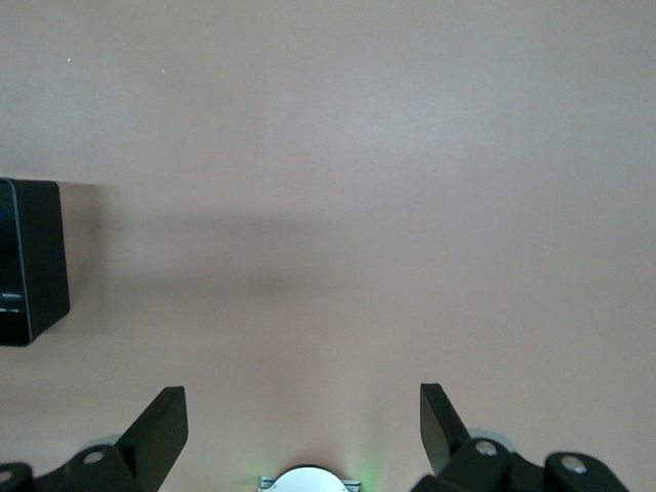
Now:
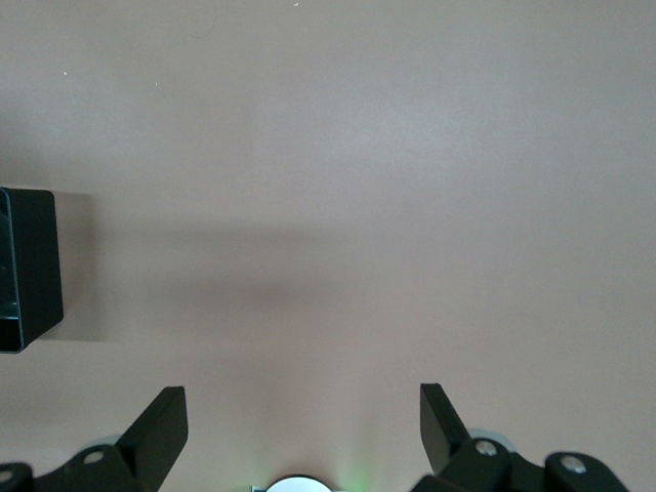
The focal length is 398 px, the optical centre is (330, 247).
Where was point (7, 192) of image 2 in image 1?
[12, 182]
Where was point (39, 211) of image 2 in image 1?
[44, 202]
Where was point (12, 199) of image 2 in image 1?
[17, 190]
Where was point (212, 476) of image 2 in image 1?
[221, 467]
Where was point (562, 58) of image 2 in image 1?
[577, 47]
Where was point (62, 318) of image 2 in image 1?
[68, 310]
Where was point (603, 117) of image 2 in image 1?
[617, 107]
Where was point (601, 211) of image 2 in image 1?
[613, 203]
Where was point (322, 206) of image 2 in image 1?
[332, 197]
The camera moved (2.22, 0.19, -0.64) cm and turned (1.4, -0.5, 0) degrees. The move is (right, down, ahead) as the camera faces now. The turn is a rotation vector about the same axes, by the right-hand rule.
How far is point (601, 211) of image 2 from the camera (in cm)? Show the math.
Match in image 1: (613, 203)
Lens distortion: small
Without the rotation = (613, 203) rotated by (-1.4, 0.5, 0) degrees = (618, 213)
Disparity in x = 618 − 601 = 17 px
Pixels from centre = 618 − 330 = 288 px
Depth = (focal length × move right − pixels from centre × move ahead) / disparity = (398 × 2.22 − 288 × (-0.64)) / 17 = (883.56 − (-184.32)) / 17 = 1067.88 / 17 = 62.8 cm
